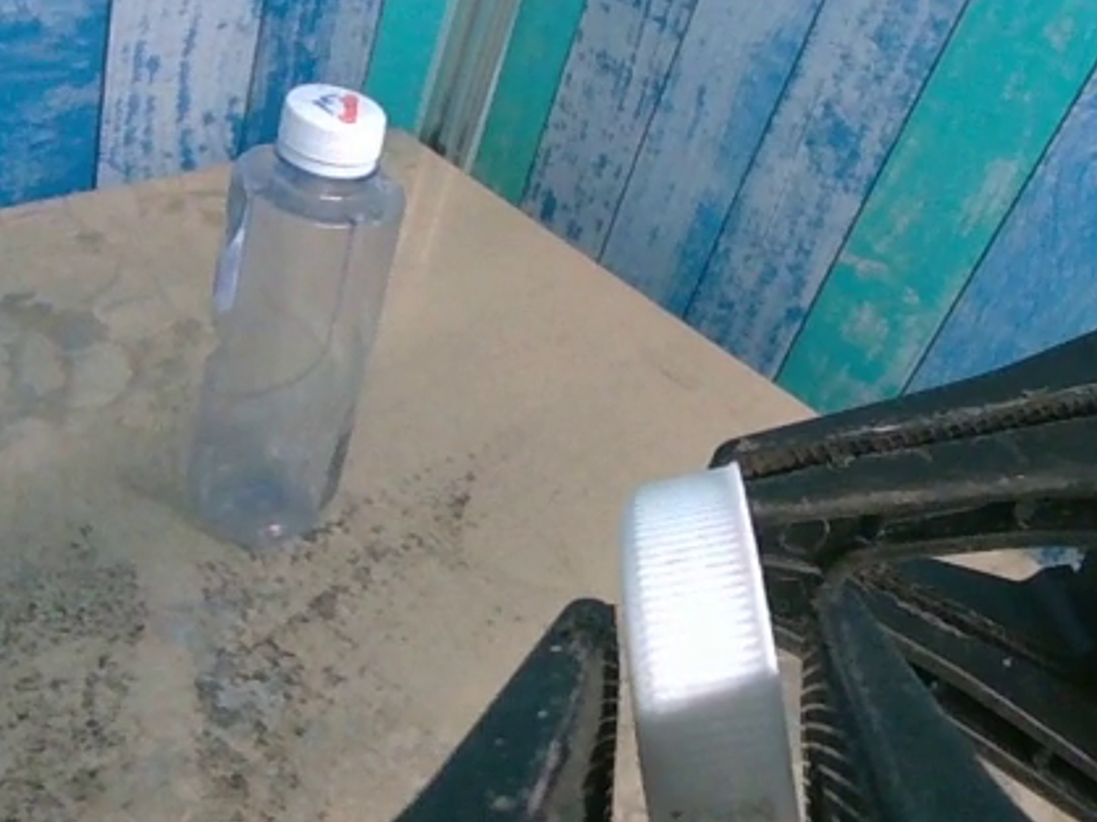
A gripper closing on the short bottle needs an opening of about 5.4 cm.
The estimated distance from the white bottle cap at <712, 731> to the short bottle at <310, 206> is 28.3 cm.
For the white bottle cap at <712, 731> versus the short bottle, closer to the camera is the white bottle cap.
